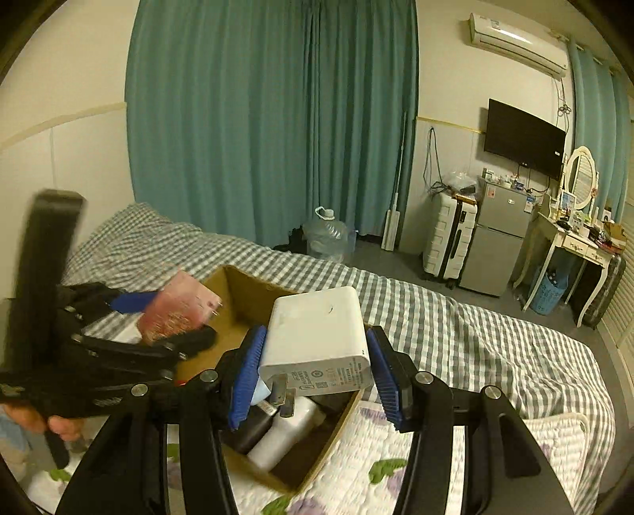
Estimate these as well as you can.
Question: What distance separates the spot at pixel column 322, row 304 from the camera, in millimetres? No need to be exact. Reply in plain English.
Answer: Around 129 mm.

Question: Locate the white power adapter with one point.
Answer: column 317, row 337

Question: Quick one: depth of the white suitcase, in millimetres? No need to be exact. Reply in plain English.
Answer: About 1492 mm.

Question: When you look at this picture and think about how far things are from the camera, which would you say is nearer, the spot at pixel column 236, row 162 or the spot at pixel column 397, row 109? Reply in plain English.
Answer: Closer: the spot at pixel column 236, row 162

Question: Find the small fridge. Give the pixel, then the depth in millimetres.
Answer: column 499, row 237, 1323 mm

